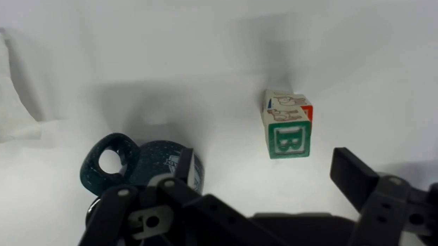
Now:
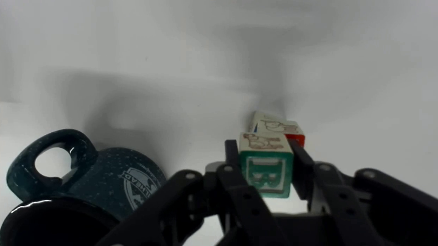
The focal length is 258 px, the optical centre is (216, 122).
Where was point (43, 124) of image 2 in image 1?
[89, 132]
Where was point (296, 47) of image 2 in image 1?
[292, 28]
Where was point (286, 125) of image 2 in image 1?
[296, 98]
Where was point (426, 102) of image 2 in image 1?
[413, 55]
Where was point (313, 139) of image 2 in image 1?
[320, 107]
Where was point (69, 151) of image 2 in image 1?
[116, 151]
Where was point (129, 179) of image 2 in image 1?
[172, 164]
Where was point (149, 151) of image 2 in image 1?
[181, 139]
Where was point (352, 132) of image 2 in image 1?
[352, 92]
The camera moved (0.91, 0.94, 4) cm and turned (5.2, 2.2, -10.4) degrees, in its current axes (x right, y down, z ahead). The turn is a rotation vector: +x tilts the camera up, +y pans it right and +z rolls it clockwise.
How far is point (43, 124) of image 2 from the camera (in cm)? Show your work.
Match in image 1: (89, 132)
Lens distortion: small
Corrected for the turn = (89, 132) rotated by (-5.2, -2.2, 10.4) degrees = (74, 131)
Parallax in x = 74 - 43 = 31 px
Pixels from centre = 74 - 216 = -142 px
Depth = (focal length * move right - pixels from centre * move ahead) / parallax = (258 * 0.91 - (-142) * 4) / 31 = (234.78 - (-568)) / 31 = 802.78 / 31 = 25.9 cm
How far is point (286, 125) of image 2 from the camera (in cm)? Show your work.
Match in image 1: (296, 98)
Lens distortion: small
Corrected for the turn = (296, 98) rotated by (-5.2, -2.2, 10.4) degrees = (286, 135)
Parallax in y = 135 - 125 = 10 px
Pixels from centre = 135 - 122 = 13 px
Depth = (focal length * move down - pixels from centre * move ahead) / parallax = (258 * 0.94 - 13 * 4) / 10 = (242.52 - 52) / 10 = 190.52 / 10 = 19.1 cm
